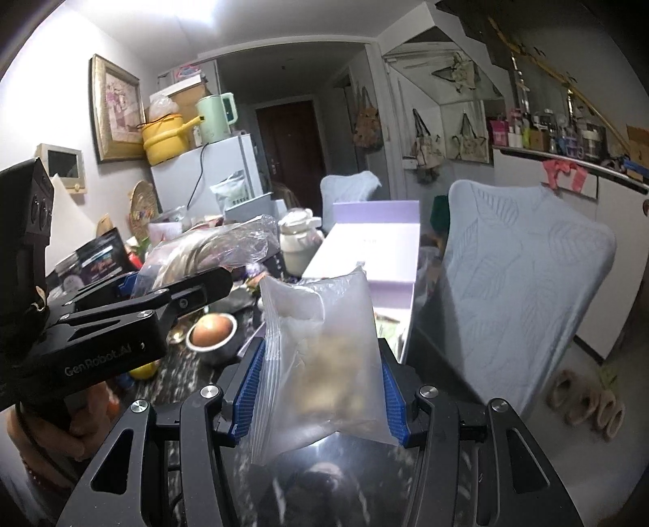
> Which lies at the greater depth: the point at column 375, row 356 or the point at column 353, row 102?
the point at column 353, row 102
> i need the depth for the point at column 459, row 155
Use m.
1.89 m
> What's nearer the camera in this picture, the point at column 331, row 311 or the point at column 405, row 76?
the point at column 331, row 311
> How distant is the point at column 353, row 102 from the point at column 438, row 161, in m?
1.46 m
